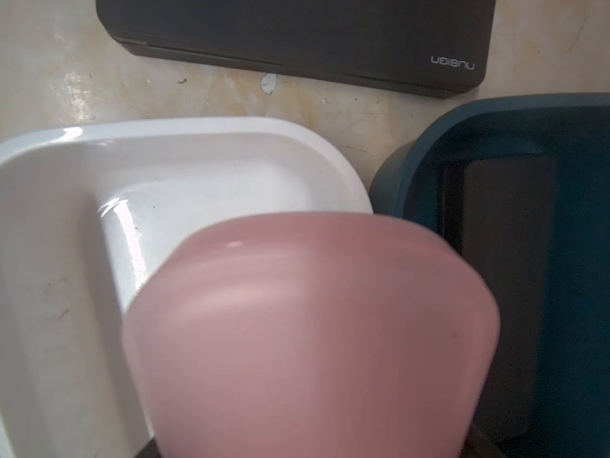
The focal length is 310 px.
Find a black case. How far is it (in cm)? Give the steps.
Pixel: (406, 40)
Endpoints: (120, 42), (489, 42)
Size in pixels = 489 - 120 = 369 px
Real size ≈ 18.8 cm
Distance = focal length · real size / size in pixels = 310 · 18.8 / 369 = 15.8 cm
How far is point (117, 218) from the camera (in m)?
0.17
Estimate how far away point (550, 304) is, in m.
0.23
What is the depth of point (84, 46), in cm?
15.4
